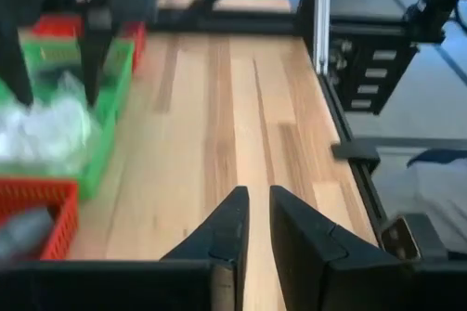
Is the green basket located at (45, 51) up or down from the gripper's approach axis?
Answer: Up
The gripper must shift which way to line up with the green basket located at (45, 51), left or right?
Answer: Left
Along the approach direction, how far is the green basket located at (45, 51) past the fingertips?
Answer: 13.5in
